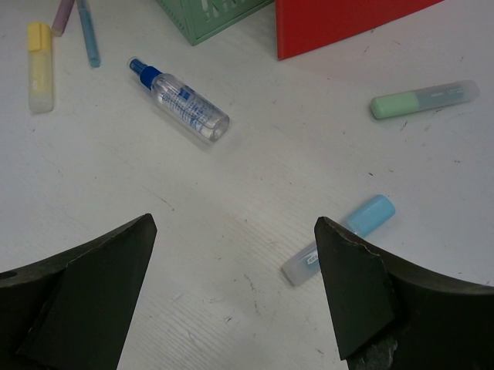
required lateral move for the light blue highlighter seen at (372, 215) ... Right
depth of the light blue highlighter seen at (372, 215) ... 10.9 inches
